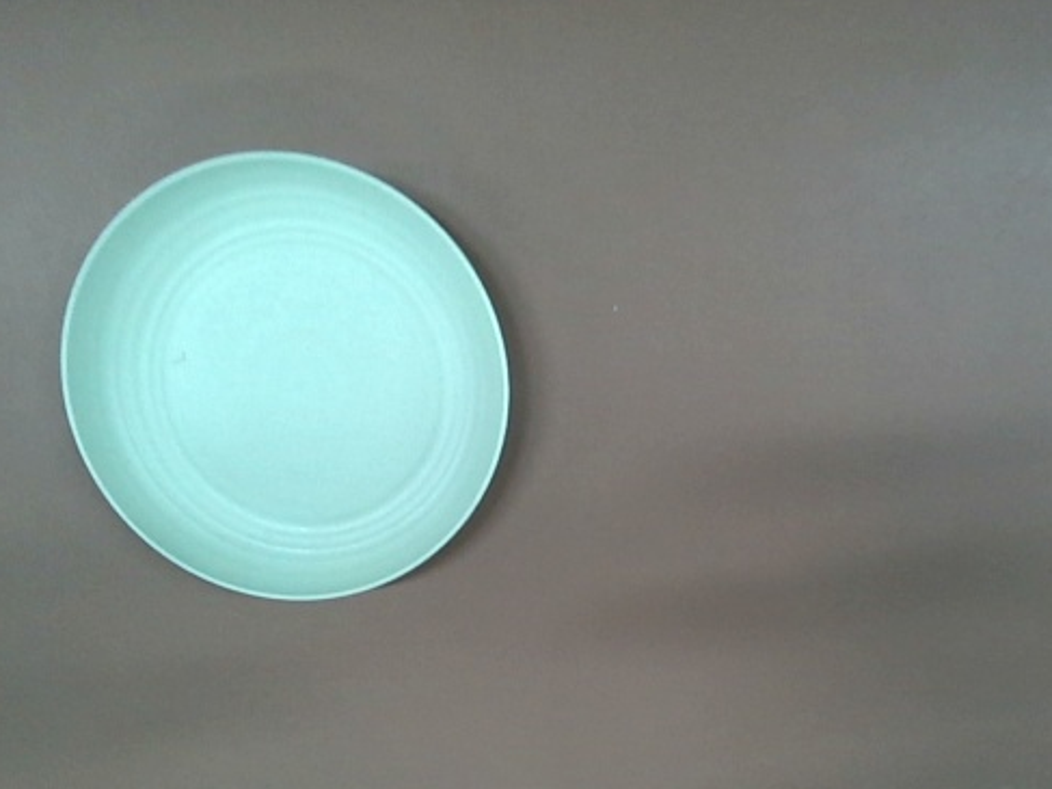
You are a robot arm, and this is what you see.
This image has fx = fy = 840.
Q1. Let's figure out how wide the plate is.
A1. 22.6 centimeters

